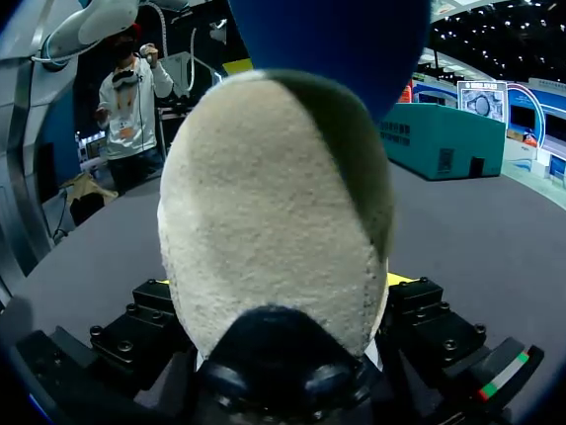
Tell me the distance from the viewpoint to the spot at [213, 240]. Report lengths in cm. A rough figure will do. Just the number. 5
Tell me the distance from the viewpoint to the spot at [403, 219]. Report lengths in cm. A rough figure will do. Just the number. 21
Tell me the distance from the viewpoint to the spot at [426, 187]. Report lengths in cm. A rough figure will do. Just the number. 29
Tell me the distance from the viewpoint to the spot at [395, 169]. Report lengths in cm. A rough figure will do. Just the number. 38
